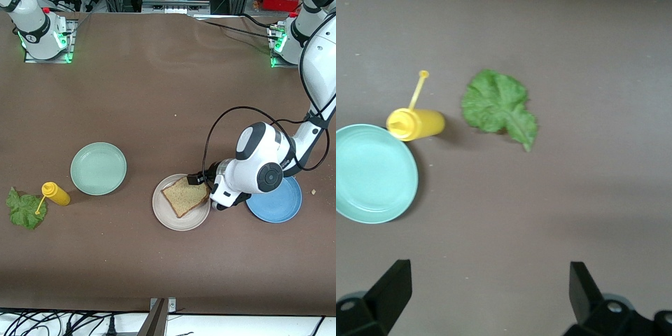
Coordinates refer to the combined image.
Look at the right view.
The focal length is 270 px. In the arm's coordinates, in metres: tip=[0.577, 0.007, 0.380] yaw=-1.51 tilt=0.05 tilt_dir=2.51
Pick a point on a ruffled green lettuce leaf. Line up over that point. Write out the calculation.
Ruffled green lettuce leaf: pixel (498, 109)
Going straight down, the gripper lands at: (508, 170)
Gap right in the image ~ -0.018 m
Gap up in the image ~ 0.118 m
Image right, in the arm's axes = (cos(yaw), sin(yaw)) = (cos(-1.51), sin(-1.51)) = (0.061, -0.998)
Image up, in the arm's axes = (-sin(yaw), cos(yaw)) = (0.998, 0.061)
Move = gap right * image right + gap up * image up = -0.018 * (0.061, -0.998) + 0.118 * (0.998, 0.061) = (0.117, 0.025) m
Target = tip + move = (0.577, 0.007) + (0.117, 0.025) = (0.694, 0.032) m
Length of the move = sqrt(0.117**2 + 0.025**2) = 0.120 m
Lined up before moving (within 0.02 m)? 0.120 >= 0.02, so no
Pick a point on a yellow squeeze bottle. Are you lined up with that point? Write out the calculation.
Yellow squeeze bottle: pixel (418, 122)
Going straight down, the gripper lands at: (508, 170)
Gap right in the image ~ -0.128 m
Gap up in the image ~ 0.093 m
Image right, in the arm's axes = (cos(yaw), sin(yaw)) = (cos(-1.51), sin(-1.51)) = (0.061, -0.998)
Image up, in the arm's axes = (-sin(yaw), cos(yaw)) = (0.998, 0.061)
Move = gap right * image right + gap up * image up = -0.128 * (0.061, -0.998) + 0.093 * (0.998, 0.061) = (0.085, 0.133) m
Target = tip + move = (0.577, 0.007) + (0.085, 0.133) = (0.662, 0.140) m
Length of the move = sqrt(0.085**2 + 0.133**2) = 0.158 m
Lined up (within 0.02 m)? 0.158 >= 0.02, so no
